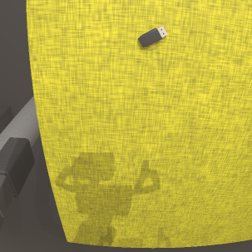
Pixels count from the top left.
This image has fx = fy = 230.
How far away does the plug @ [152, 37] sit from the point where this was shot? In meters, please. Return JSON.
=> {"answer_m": 0.283}
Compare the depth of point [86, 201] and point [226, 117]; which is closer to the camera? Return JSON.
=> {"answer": "point [226, 117]"}
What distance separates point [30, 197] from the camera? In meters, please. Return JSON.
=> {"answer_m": 1.678}
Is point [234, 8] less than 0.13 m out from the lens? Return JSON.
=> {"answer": false}
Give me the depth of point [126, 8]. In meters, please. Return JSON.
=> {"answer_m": 0.272}
